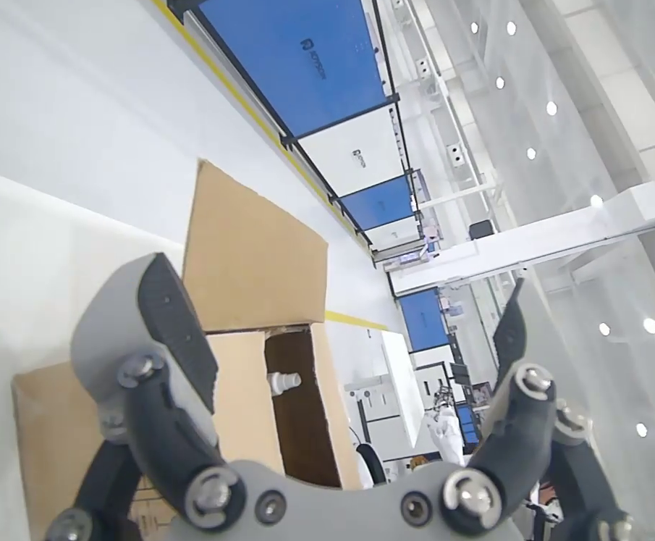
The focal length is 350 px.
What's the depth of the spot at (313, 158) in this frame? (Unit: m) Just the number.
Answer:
3.549
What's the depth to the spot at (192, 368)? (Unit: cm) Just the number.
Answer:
9.5
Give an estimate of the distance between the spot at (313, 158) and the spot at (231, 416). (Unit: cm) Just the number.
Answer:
353.3
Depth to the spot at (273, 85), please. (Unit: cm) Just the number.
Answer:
259.7
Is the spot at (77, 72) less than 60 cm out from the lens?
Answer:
No.
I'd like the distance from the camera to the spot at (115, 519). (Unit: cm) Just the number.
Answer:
7.3
